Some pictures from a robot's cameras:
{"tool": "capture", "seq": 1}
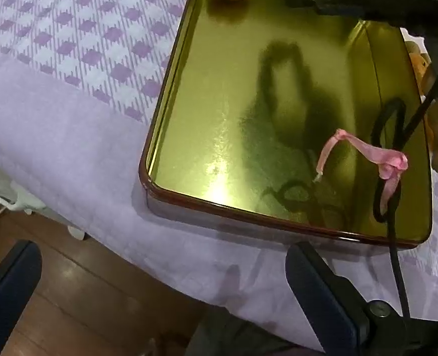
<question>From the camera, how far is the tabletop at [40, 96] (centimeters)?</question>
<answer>18.2 cm</answer>
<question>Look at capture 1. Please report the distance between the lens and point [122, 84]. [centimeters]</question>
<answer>19.6 cm</answer>
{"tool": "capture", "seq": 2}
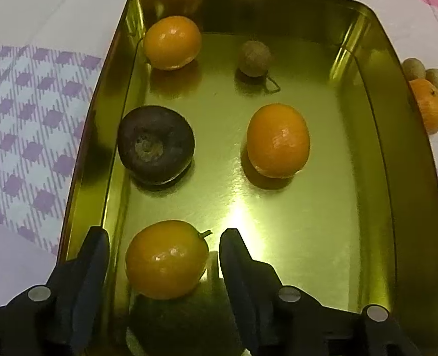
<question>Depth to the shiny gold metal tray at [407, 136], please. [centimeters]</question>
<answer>15.7 cm</answer>
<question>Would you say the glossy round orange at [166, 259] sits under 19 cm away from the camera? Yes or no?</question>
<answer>yes</answer>
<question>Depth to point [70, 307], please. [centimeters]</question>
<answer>6.9 cm</answer>
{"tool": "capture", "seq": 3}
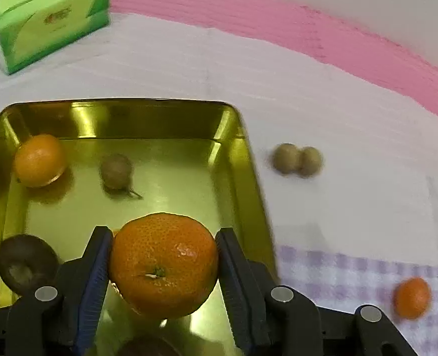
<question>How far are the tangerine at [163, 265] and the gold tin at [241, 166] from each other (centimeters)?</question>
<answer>12.7 cm</answer>
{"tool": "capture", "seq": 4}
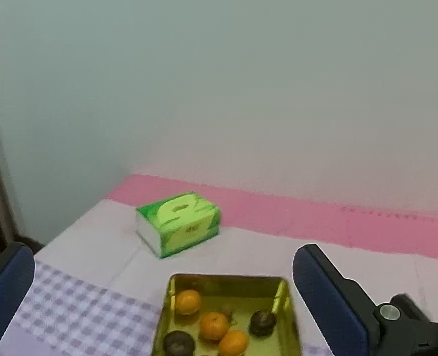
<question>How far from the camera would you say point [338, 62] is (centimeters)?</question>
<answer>57.8 cm</answer>
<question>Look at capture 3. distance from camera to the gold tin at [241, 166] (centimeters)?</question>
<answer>21.6 cm</answer>
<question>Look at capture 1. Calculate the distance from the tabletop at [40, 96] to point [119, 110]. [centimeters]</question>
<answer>5.9 cm</answer>
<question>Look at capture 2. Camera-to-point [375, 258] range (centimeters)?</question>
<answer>16.4 cm</answer>
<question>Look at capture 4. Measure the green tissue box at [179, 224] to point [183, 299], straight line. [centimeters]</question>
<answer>15.2 cm</answer>
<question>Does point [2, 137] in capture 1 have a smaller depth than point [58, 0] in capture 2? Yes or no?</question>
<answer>yes</answer>
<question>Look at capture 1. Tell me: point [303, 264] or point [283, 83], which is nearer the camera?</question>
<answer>point [303, 264]</answer>
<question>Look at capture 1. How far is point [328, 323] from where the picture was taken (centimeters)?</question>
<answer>8.1 cm</answer>
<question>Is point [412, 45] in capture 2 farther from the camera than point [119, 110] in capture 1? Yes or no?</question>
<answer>yes</answer>
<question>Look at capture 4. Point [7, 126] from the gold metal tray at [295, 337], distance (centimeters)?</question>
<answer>108.9 cm</answer>
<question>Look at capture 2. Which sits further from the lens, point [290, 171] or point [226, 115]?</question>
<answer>point [226, 115]</answer>
